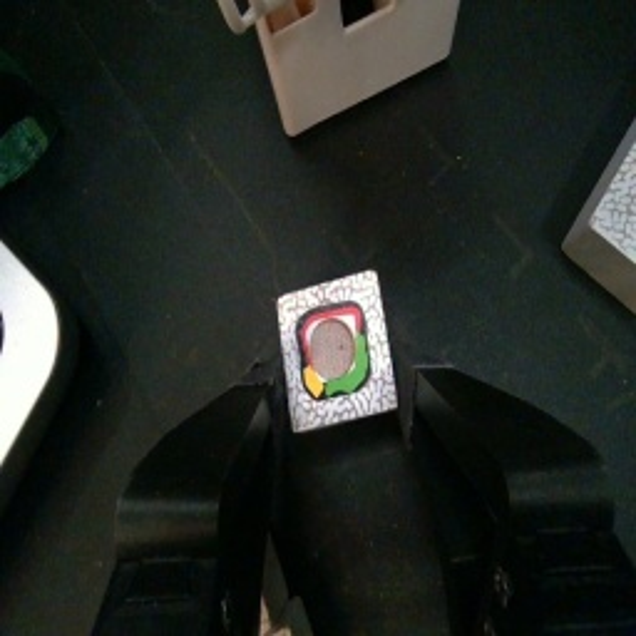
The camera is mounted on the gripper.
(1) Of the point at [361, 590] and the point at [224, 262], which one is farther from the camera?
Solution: the point at [224, 262]
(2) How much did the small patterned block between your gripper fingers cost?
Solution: Can't tell from the photo.
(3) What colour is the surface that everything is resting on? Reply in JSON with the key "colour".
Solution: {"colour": "black"}
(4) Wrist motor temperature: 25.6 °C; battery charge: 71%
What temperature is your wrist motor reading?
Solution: 25.6 °C
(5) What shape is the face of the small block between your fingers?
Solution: Rectangular.
